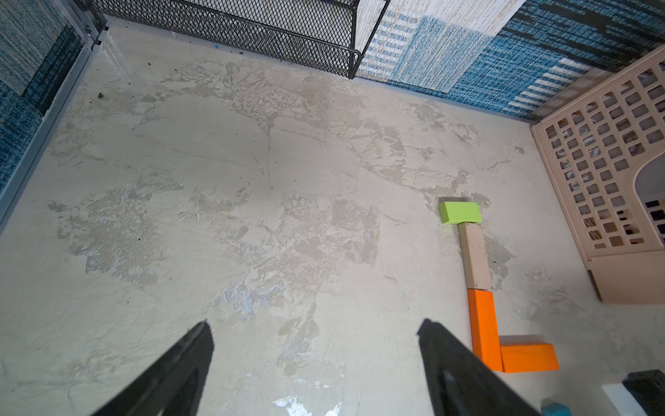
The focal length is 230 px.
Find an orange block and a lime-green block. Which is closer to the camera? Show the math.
Orange block: at (481, 298), depth ~ 31.8 cm
Lime-green block: at (458, 213), depth ~ 35.2 cm
Depths: 31.8 < 35.2
Closer to the camera: orange block
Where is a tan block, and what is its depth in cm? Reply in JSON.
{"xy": [474, 256], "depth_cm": 33.7}
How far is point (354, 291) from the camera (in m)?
0.295
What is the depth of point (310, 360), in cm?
26.0
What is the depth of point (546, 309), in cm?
35.0
